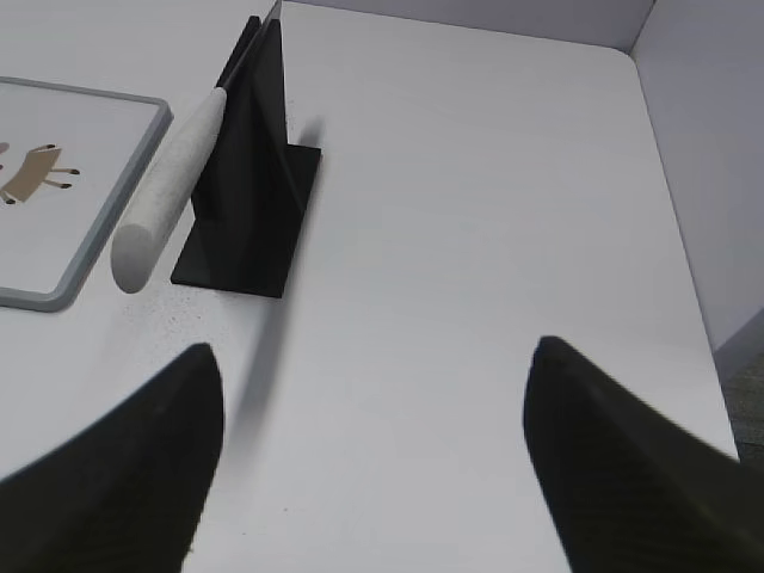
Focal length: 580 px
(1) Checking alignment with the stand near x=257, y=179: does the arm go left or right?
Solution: Left, as far as I can tell.
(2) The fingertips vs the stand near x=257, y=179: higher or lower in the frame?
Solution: The fingertips are lower in the frame.
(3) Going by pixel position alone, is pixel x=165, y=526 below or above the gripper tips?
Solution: In the frame, pixel x=165, y=526 is below the gripper tips.
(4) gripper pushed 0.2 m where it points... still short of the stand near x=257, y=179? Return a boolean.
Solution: true
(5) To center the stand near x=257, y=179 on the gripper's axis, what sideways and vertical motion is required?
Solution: You'd move 0.079 m left and 0.041 m down.
